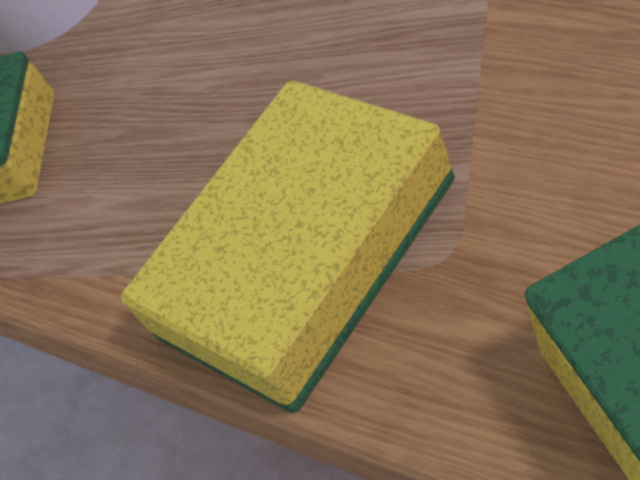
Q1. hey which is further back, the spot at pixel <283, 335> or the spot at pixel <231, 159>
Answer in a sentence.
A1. As for the spot at pixel <283, 335> and the spot at pixel <231, 159>, the farther away is the spot at pixel <231, 159>.

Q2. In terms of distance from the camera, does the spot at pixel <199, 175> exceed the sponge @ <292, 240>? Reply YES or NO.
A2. YES

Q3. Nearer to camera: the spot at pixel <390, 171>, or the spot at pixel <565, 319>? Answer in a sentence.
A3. Of the spot at pixel <390, 171> and the spot at pixel <565, 319>, the one in front from the camera's view is the spot at pixel <565, 319>.

